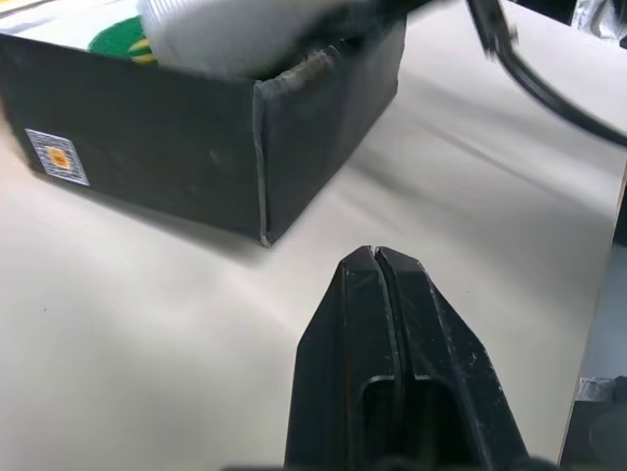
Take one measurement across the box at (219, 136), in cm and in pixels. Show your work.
Physical span ≈ 18.7 cm
Edge pixels: (19, 142), (366, 133)
Span in pixels = √((366 - 19)² + (142 - 133)²) = 347 px
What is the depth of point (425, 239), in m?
0.23
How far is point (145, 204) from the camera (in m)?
0.20
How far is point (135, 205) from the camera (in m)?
0.21
